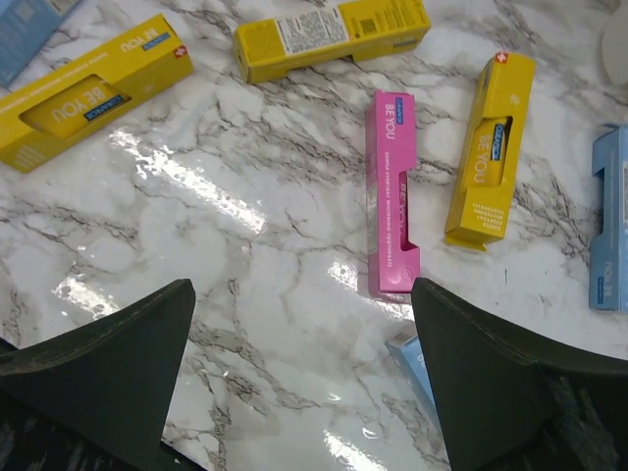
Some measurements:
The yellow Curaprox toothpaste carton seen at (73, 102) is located 10.0 inches from the end effector's fingertips.
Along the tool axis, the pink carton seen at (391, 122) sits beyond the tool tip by 7.1 inches.
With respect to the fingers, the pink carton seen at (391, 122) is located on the right.
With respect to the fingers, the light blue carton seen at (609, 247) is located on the right.
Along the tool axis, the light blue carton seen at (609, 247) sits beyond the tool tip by 4.7 inches.
